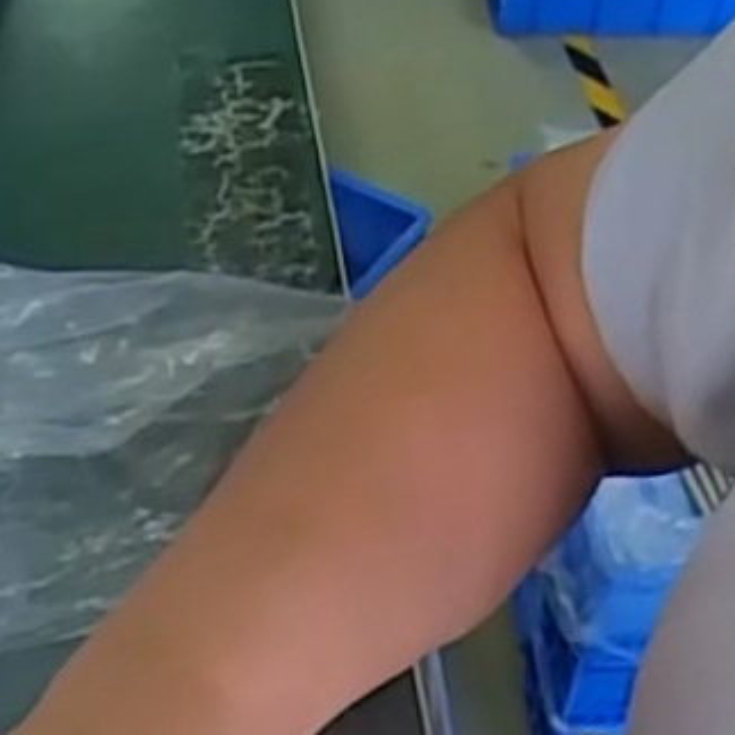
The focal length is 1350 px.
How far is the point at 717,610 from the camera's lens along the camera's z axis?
27.7 cm

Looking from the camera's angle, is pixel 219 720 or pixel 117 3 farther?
pixel 117 3

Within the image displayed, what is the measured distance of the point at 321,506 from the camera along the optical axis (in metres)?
0.293

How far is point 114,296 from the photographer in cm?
37.8

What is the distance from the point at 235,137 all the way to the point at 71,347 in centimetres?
15.5

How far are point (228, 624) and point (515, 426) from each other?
10.9 cm

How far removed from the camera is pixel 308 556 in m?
0.282

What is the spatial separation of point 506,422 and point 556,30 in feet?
5.358

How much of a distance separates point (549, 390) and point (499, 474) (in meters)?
0.028

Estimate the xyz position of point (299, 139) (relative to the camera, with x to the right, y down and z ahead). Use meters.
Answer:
(-0.026, -0.086, 0.504)

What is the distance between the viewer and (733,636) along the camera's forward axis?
0.880ft

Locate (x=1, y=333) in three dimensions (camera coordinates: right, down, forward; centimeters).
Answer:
(-9.9, -0.9, 36.8)

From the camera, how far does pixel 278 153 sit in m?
0.498

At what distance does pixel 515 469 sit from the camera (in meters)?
0.348

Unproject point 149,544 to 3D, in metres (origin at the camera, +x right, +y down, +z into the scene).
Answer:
(-0.060, 0.048, 0.377)

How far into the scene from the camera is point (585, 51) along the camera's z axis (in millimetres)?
1979

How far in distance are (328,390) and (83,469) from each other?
3.09 inches

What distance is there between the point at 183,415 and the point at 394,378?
0.274 ft

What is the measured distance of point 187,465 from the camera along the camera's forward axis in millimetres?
390
